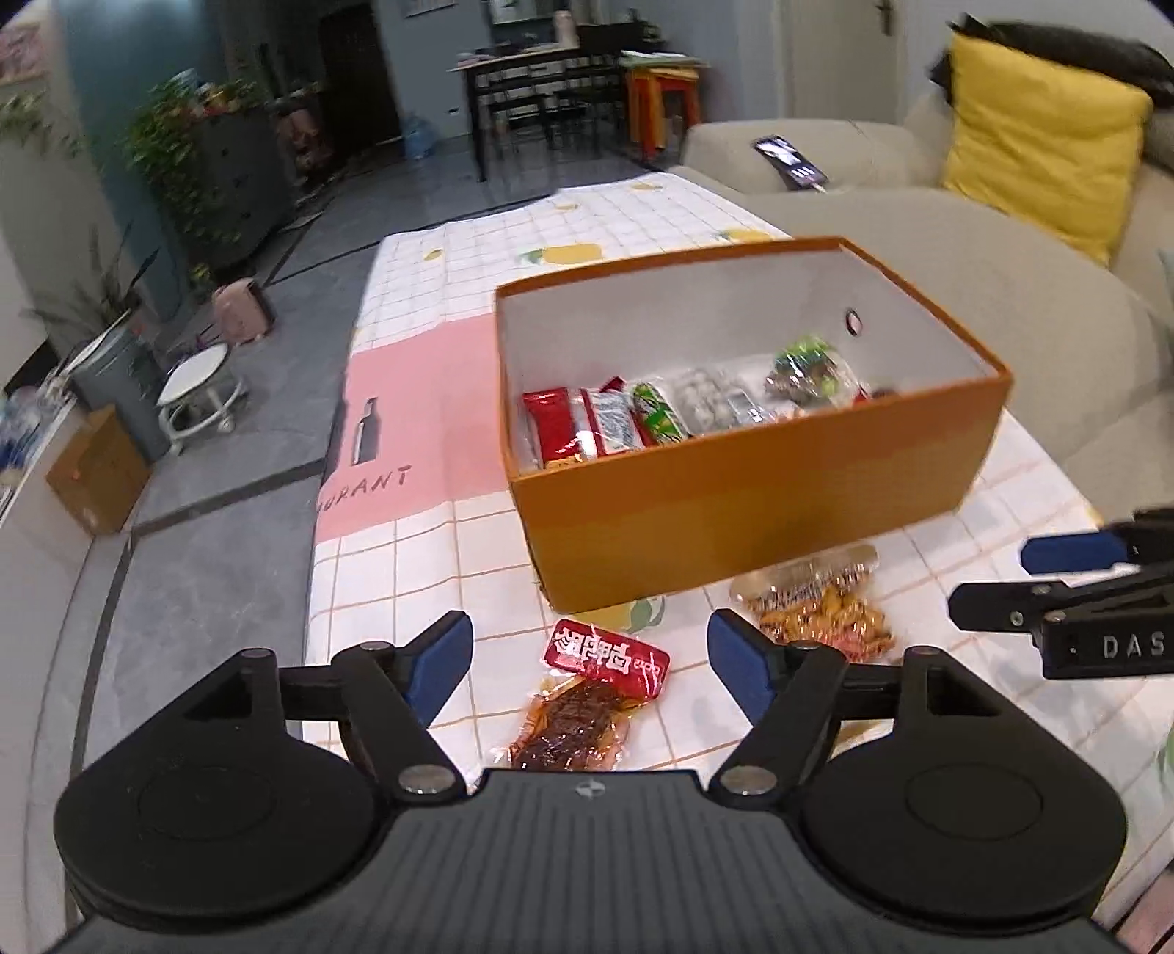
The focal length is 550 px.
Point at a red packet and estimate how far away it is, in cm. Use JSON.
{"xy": [617, 660], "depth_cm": 27.5}
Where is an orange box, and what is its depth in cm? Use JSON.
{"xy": [621, 528], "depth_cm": 26.1}
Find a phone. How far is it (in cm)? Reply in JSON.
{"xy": [800, 173], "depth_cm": 84.1}
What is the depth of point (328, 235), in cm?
256.3
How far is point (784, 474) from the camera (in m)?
0.253
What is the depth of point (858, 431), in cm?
24.2
